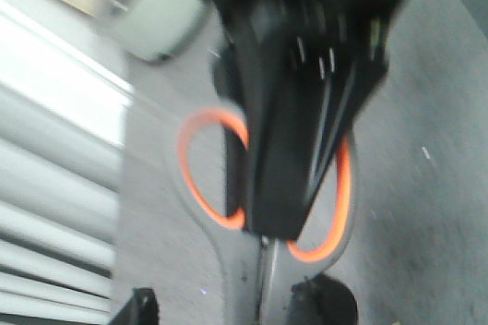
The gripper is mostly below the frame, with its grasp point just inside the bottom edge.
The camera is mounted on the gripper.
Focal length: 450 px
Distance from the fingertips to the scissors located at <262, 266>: 64mm.
